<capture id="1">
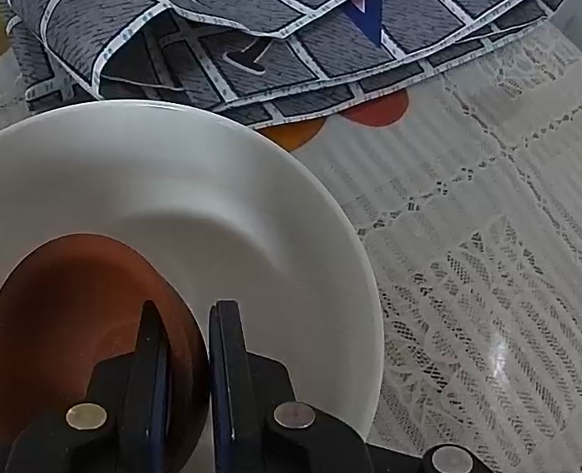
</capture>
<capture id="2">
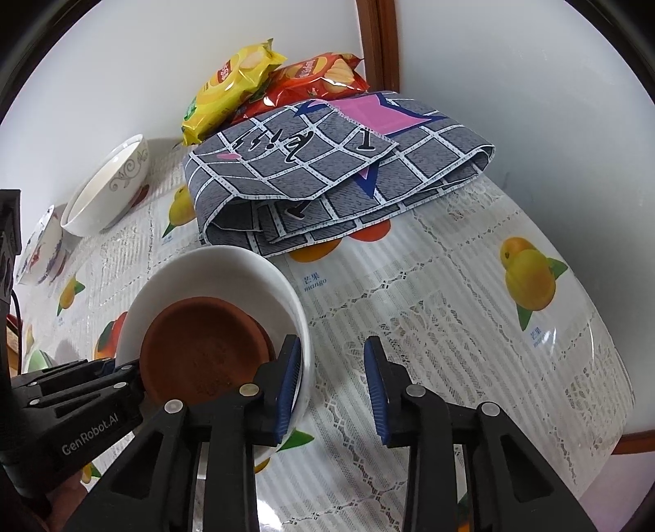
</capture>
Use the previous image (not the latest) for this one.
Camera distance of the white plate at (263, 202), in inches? 5.1
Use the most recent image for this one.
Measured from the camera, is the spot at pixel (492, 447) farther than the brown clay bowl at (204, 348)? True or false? False.
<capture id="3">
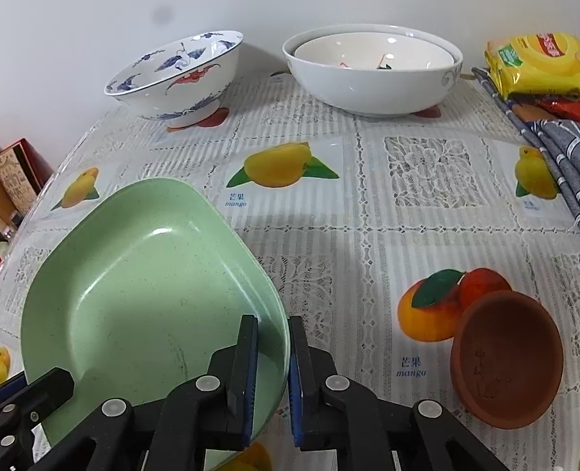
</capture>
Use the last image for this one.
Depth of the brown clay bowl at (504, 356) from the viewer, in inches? 5.1
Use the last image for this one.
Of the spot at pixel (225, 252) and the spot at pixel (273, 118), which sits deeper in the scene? spot at pixel (273, 118)
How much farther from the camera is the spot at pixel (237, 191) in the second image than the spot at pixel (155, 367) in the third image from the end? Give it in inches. 1.9
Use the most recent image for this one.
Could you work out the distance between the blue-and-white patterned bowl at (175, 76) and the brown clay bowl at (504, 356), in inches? 13.3
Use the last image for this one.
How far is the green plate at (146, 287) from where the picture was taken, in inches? 6.1
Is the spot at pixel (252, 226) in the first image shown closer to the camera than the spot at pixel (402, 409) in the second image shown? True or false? False.
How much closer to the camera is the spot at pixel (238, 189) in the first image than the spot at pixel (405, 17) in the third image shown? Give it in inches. 7.2
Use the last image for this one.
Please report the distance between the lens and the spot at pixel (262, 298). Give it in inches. 5.1
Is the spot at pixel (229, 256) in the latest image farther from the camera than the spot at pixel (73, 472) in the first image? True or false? True.
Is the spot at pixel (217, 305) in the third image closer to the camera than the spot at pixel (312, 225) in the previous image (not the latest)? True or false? True.
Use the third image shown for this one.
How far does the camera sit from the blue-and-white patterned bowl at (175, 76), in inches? 9.7
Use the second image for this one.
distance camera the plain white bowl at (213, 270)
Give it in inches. 5.3
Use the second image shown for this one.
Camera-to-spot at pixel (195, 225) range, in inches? 8.9
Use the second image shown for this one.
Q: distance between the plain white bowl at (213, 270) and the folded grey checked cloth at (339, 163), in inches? 5.2
